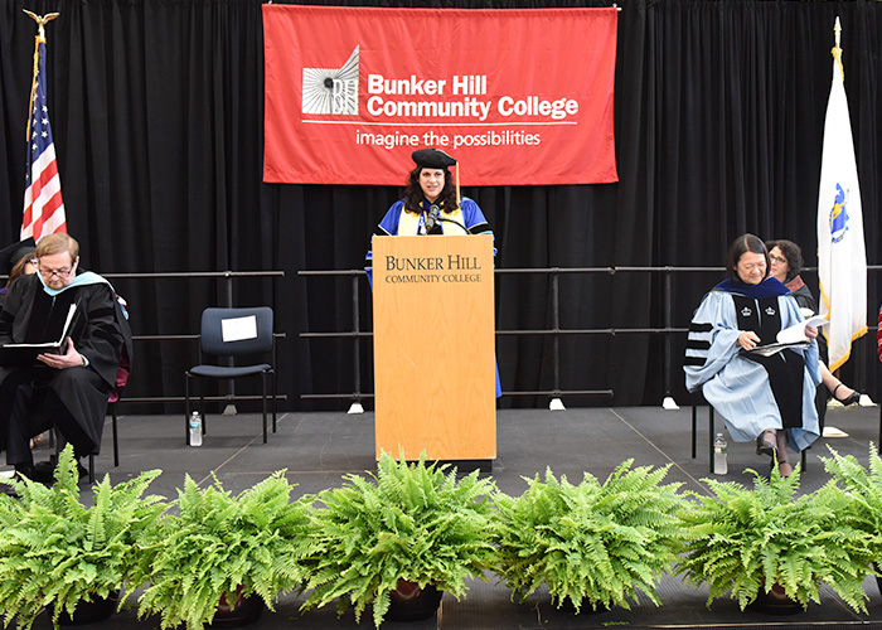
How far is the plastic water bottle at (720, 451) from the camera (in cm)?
380.3
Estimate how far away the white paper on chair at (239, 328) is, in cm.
491.8
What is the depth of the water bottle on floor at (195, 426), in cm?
458.6
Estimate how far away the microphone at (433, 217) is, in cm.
407.8
